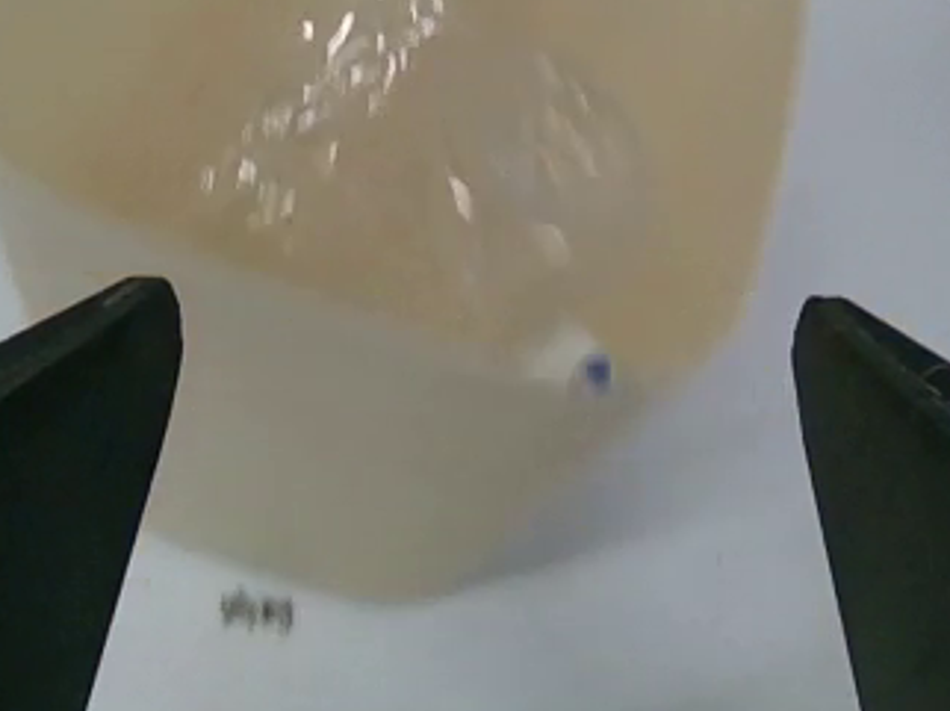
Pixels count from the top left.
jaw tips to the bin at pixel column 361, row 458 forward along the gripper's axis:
6.3 cm
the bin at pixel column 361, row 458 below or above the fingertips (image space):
below
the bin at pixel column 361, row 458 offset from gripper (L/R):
4.1 cm left
